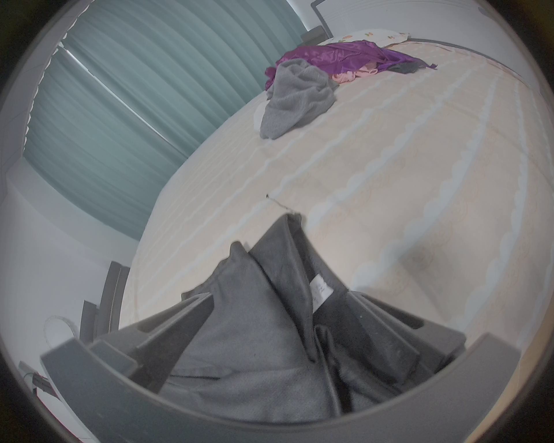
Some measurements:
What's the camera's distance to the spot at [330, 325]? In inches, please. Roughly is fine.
4 in
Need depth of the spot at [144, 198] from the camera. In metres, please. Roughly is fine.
1.46 m
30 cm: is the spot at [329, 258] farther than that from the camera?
no
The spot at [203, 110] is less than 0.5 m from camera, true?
no
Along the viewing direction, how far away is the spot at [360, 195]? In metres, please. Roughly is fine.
0.14 m
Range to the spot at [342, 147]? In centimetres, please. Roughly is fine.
18 cm
